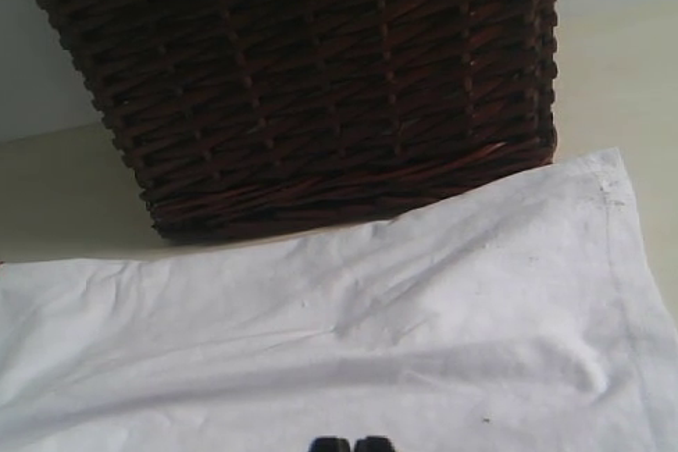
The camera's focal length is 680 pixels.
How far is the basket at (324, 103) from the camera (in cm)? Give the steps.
True size ≈ 27.8 cm
Edges: (103, 116), (552, 116)
Apparent size = 552 − 103 = 449 px
Depth = focal length × true size ÷ apparent size = 680 × 27.8 ÷ 449 = 42.1 cm
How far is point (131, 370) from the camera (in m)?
0.375
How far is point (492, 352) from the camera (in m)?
0.345
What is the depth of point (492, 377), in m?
0.333
